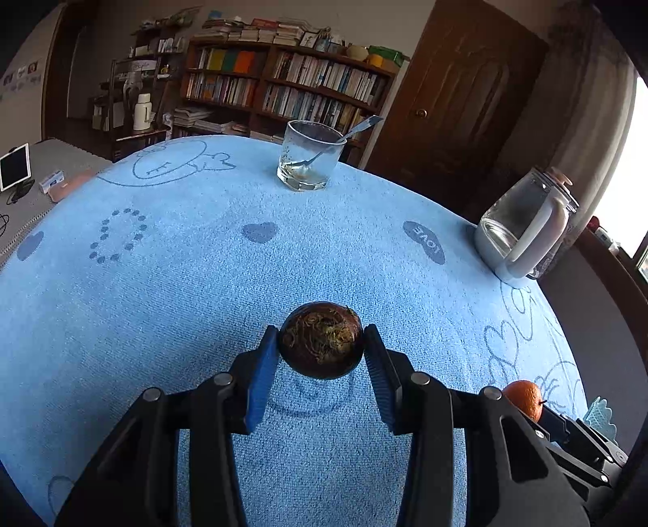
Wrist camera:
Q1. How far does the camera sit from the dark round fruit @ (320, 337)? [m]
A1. 0.110 meters

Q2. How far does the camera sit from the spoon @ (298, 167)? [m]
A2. 0.290 meters

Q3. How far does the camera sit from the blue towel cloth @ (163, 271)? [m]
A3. 0.153 meters

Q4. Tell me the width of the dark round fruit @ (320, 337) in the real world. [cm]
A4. 4.0 centimeters

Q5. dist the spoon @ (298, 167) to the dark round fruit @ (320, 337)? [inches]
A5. 9.4 inches

